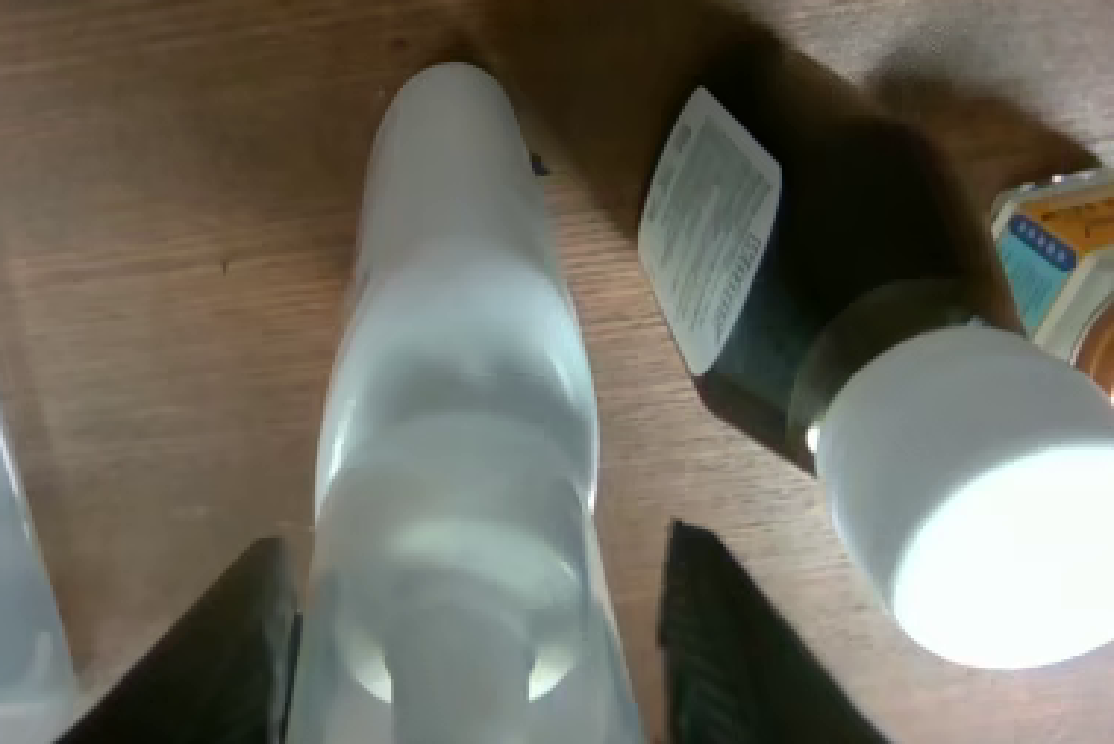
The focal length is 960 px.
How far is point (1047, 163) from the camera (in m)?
0.19
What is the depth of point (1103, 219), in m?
0.17
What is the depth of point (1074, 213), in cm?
17.8
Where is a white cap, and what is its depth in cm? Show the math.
Position in the image: (1009, 498)
Edge pixels: (885, 604), (1103, 398)
Span in pixels = sqrt((1103 - 885)^2 + (604 - 398)^2) = 300 px
Actual span: about 2.9 cm
Depth = focal length * actual span / span in pixels = 960 * 2.9 / 300 = 9.3 cm
